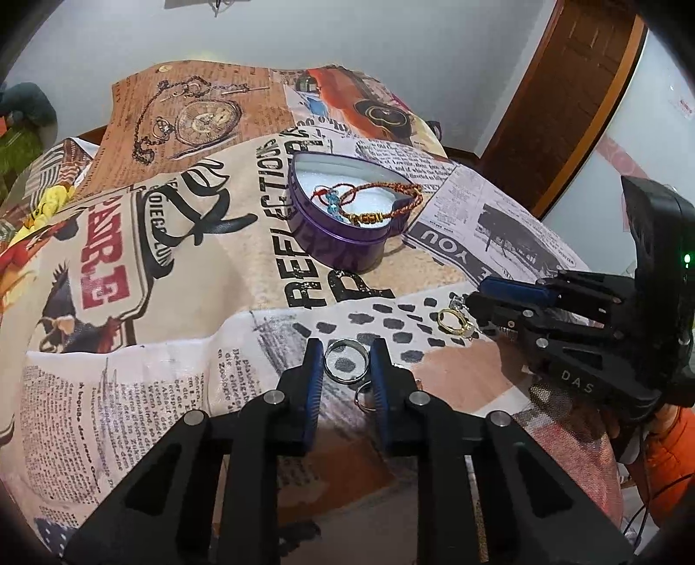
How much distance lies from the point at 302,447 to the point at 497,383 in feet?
0.370

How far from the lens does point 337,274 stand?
0.162 metres

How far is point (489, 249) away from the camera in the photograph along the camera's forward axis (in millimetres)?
216

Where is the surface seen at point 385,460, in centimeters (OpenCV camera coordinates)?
(1.5, 7.3, 8.9)

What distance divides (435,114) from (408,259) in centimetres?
182.5

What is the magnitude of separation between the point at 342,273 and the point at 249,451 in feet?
0.399

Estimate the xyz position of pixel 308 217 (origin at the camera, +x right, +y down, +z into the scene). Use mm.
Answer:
(-23, -37, 154)

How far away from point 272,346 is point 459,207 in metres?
0.232

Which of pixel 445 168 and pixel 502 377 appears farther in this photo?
pixel 445 168

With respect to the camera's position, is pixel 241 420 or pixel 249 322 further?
pixel 249 322

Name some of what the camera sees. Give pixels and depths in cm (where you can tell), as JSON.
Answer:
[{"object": "brown door", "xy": [560, 100]}, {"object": "purple heart-shaped tin", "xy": [343, 248], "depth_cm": 15.4}, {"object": "smaller silver ring", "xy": [364, 398]}]

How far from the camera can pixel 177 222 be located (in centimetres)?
18.2

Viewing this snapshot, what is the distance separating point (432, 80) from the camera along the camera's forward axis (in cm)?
126.5

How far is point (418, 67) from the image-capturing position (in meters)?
1.171

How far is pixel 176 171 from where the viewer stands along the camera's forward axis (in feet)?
1.036

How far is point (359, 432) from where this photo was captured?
0.319 ft

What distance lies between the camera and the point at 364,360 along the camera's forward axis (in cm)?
12.6

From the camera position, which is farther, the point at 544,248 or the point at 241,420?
the point at 544,248
